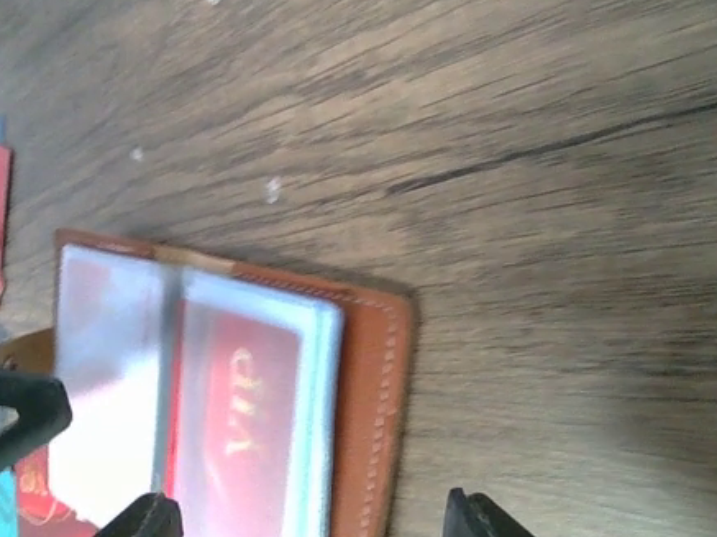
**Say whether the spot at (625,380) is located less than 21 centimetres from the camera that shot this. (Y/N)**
Y

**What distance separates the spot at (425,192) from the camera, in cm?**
13.7

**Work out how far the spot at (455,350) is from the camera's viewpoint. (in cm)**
13.2

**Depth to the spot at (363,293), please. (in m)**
0.145

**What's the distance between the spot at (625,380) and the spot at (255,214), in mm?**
104

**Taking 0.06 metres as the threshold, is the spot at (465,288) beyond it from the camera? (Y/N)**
Y

